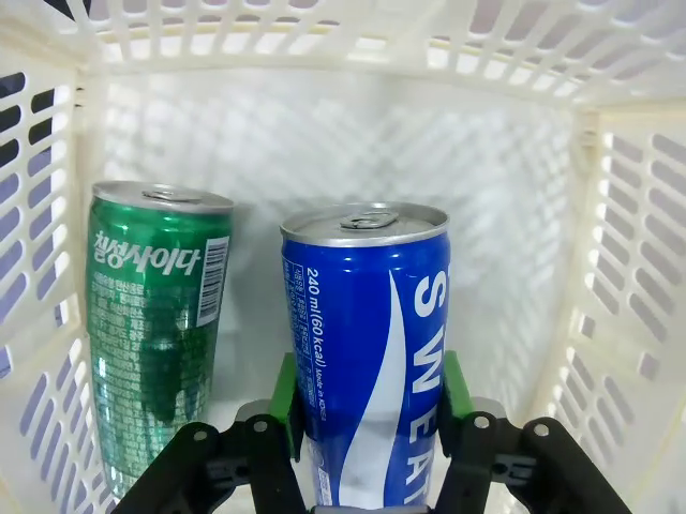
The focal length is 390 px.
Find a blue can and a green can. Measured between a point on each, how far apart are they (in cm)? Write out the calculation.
Blue can: at (370, 322), depth ≈ 9.8 cm
Green can: at (155, 322), depth ≈ 11.2 cm
Offset across the image ≈ 6.6 cm
Depth offset = 11.2 - 9.8 = 1.4 cm
Straight-line distance = √(offset across the image² + depth offset²) = √(6.6² + 1.4²) = 6.7 cm
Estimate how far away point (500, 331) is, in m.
0.182
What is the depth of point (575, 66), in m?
0.104
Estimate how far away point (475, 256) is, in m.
0.169
